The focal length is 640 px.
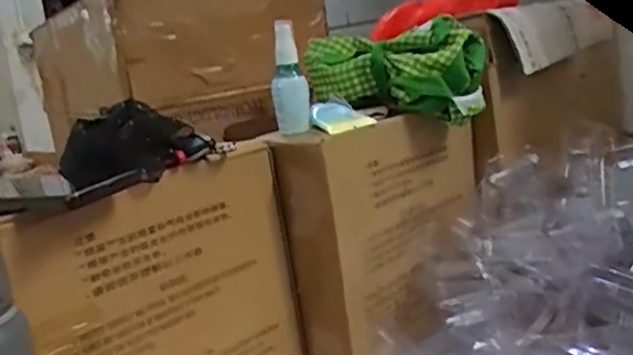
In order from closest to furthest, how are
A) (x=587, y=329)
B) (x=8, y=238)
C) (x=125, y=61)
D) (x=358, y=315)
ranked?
1. (x=8, y=238)
2. (x=587, y=329)
3. (x=358, y=315)
4. (x=125, y=61)

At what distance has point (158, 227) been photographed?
585 mm

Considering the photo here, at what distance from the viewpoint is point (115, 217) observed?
552 millimetres

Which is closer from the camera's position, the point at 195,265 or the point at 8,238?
the point at 8,238

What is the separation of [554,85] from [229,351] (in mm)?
576

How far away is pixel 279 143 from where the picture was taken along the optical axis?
2.230ft

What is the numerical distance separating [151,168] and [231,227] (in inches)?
4.52

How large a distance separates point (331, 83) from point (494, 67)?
0.692 feet

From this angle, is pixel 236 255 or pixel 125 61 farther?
pixel 125 61

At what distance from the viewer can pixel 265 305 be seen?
2.232 feet

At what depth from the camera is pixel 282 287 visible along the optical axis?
0.699 metres

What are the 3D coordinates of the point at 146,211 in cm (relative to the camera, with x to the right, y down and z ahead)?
(-15.3, 3.0, 57.3)

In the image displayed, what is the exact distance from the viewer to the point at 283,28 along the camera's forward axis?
686 mm

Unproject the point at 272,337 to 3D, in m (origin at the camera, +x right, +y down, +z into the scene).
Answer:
(-0.047, 0.173, 0.688)

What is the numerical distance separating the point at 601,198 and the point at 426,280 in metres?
0.217

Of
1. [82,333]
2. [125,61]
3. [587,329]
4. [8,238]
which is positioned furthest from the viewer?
[125,61]

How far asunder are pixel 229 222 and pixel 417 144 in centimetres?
24.5

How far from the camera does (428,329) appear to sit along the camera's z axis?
2.457 ft

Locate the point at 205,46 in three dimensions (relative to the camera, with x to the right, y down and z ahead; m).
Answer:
(-0.144, -0.170, 0.830)

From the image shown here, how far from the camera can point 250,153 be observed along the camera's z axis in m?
0.652

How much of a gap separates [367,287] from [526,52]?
358mm

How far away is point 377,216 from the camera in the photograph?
0.697 meters

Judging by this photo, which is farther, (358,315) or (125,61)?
(125,61)
